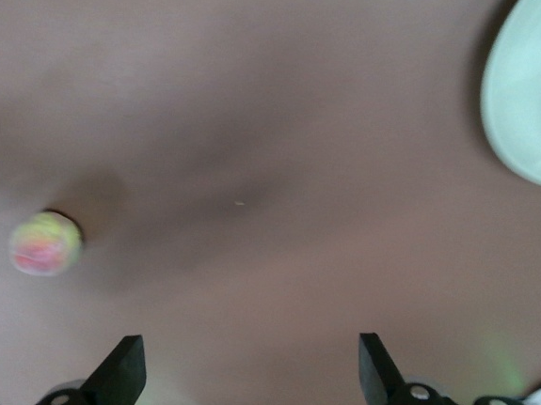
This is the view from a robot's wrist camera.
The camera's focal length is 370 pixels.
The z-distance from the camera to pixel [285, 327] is 0.53 m.
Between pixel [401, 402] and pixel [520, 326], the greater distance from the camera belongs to pixel [520, 326].
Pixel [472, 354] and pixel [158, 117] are 0.52 m apart.
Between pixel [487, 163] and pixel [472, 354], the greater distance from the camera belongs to pixel [472, 354].
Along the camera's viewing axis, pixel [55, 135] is 0.40 m out.
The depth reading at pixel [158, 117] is 0.38 m.
